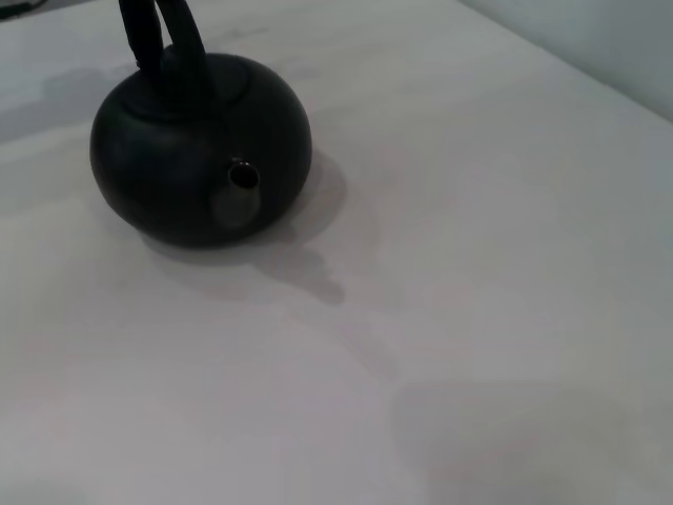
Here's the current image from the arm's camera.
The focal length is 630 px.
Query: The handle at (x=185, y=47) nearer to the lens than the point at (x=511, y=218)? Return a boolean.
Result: True
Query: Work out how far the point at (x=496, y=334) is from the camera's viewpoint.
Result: 33.3cm
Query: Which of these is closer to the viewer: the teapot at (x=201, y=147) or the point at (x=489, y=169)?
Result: The teapot at (x=201, y=147)
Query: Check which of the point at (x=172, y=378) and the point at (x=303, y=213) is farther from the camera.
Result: The point at (x=303, y=213)
